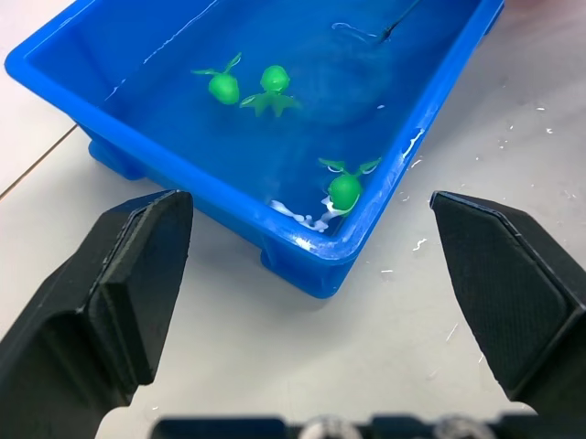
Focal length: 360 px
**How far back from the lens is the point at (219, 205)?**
approximately 14.6 cm

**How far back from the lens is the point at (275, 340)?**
approximately 19.3 cm

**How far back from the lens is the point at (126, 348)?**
approximately 6.4 cm

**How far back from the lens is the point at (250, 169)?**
approximately 21.7 cm

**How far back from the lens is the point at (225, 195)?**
approximately 14.4 cm

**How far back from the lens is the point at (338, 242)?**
approximately 13.7 cm

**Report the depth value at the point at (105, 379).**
approximately 6.2 cm

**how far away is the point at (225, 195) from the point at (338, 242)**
approximately 4.8 cm

